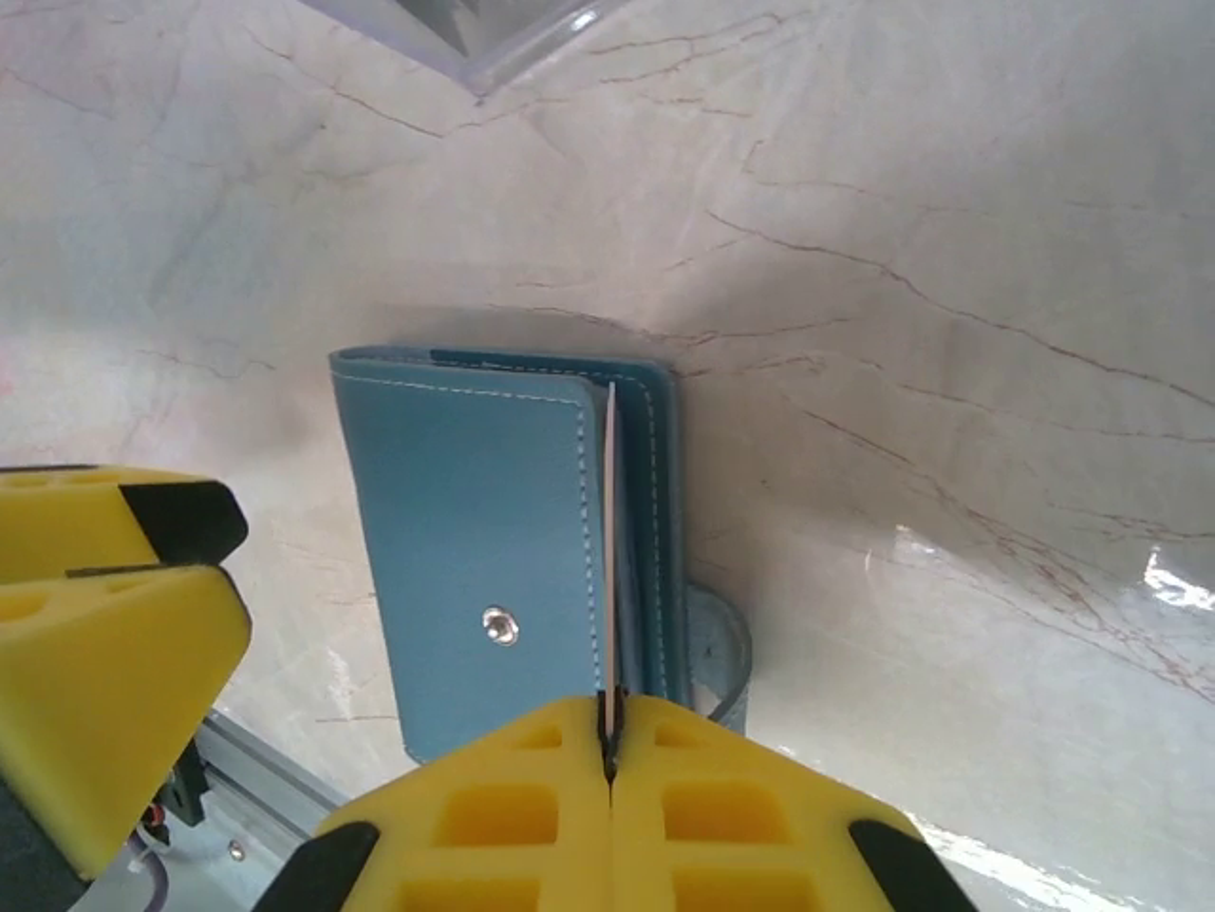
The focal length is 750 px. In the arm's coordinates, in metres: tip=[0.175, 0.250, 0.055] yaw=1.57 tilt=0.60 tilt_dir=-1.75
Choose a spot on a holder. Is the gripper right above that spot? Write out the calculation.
Holder: at (485, 580)
Where the gripper would land: (764, 577)
Offset right in the picture ≈ -0.049 m
Offset up in the picture ≈ -0.007 m
Picture right, in the arm's axes = (cos(yaw), sin(yaw)) = (cos(1.57), sin(1.57)) = (0.001, 1.000)
Picture up, in the arm's axes = (-sin(yaw), cos(yaw)) = (-1.000, 0.001)
Move = offset right × picture right + offset up × picture up = -0.049 × (0.001, 1.000) + (-0.007) × (-1.000, 0.001) = (0.007, -0.049) m
New position = tip + move = (0.175, 0.250) + (0.007, -0.049) = (0.182, 0.201) m
Distance to move = √(0.007² + (-0.049)²) = 0.049 m
Lined up (within 0.02 m)? 0.049 ≥ 0.02, so no
